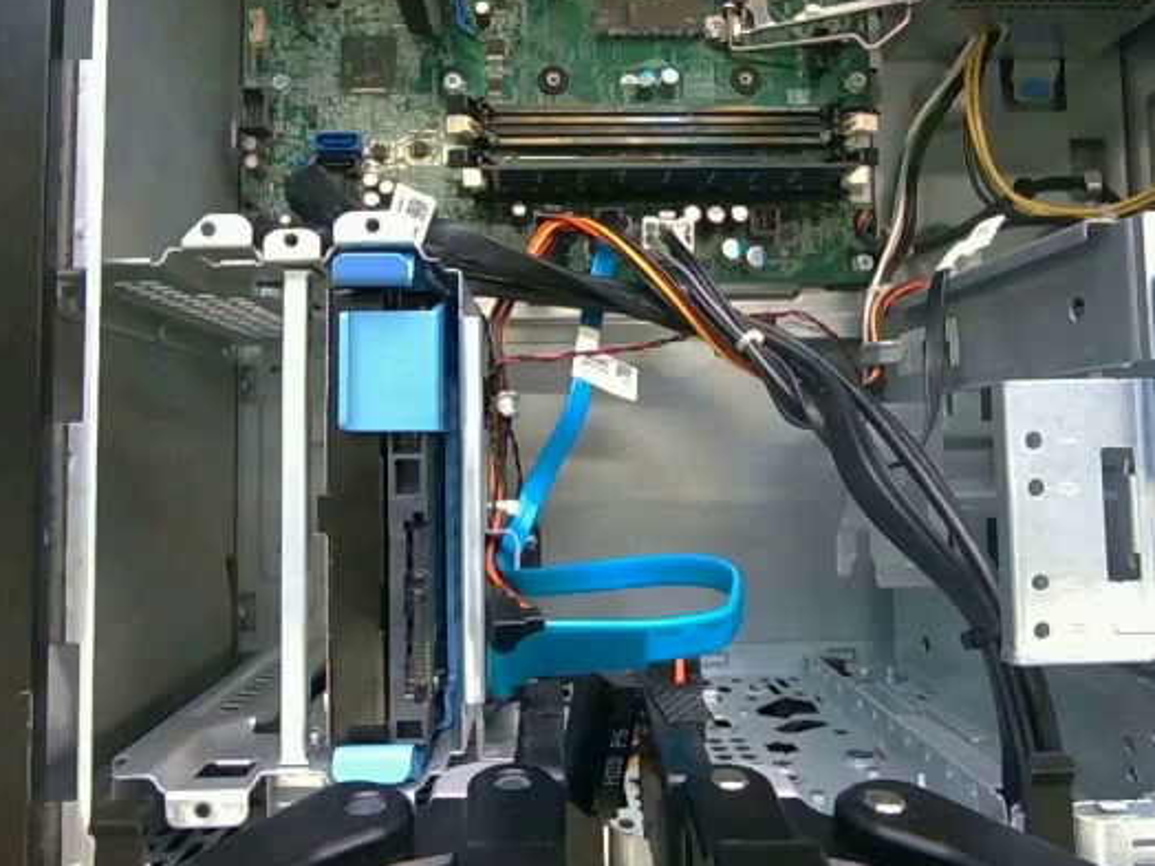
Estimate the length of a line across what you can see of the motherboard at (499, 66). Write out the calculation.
Real size ~ 24.3 cm
Edges: (245, 66), (869, 66)
Size in pixels = 869 - 245 = 624 px
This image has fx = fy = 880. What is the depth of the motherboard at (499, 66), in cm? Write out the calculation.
Distance = focal length * real size / size in pixels = 880 * 24.3 / 624 = 34.3 cm
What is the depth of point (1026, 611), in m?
0.18
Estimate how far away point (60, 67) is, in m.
0.18
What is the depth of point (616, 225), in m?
0.31
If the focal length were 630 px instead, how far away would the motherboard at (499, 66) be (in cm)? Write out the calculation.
Distance = focal length * real size / size in pixels = 630 * 24.3 / 624 = 24.5 cm
